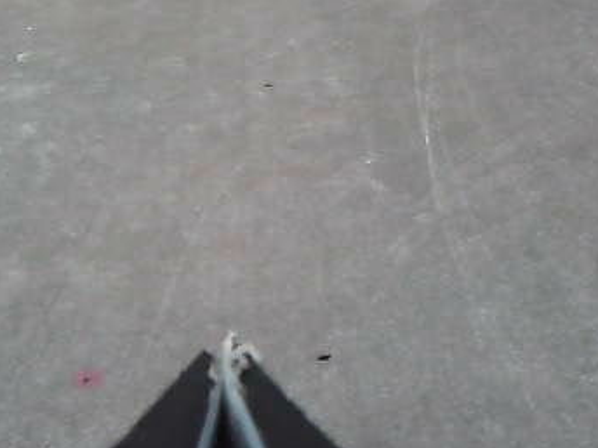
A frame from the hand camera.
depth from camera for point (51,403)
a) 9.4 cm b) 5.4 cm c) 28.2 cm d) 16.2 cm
c)
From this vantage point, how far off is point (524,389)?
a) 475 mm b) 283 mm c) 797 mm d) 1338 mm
b)
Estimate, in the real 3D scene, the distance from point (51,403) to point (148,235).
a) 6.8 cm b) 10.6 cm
b)
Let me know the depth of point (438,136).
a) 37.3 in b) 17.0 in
b)
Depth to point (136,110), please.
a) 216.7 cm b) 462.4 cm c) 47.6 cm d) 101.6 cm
c)
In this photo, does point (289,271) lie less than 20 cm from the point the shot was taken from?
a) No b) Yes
a)
